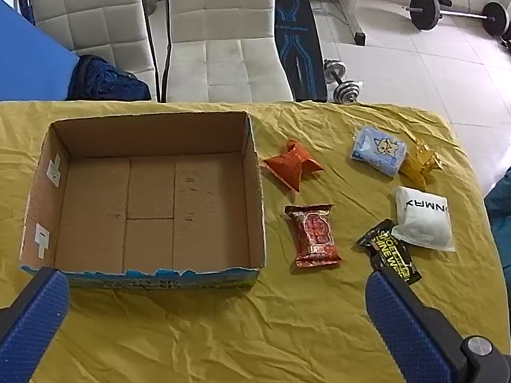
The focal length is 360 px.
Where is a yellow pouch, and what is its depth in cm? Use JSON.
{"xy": [419, 163], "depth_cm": 60.4}
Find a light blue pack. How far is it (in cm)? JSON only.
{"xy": [381, 150], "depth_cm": 62.1}
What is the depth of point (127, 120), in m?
0.558
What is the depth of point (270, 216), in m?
0.584
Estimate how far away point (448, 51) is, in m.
2.000
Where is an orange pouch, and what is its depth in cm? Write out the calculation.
Position in the image: (292, 166)
Endpoints: (277, 179), (307, 151)
Size in pixels = sqrt((307 - 277)^2 + (179 - 151)^2) = 41 px
Physical size: about 7.2 cm
Distance from the camera = focal length * physical size / size in pixels = 360 * 7.2 / 41 = 63.2 cm
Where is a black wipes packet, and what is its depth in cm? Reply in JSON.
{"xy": [390, 250], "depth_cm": 54.1}
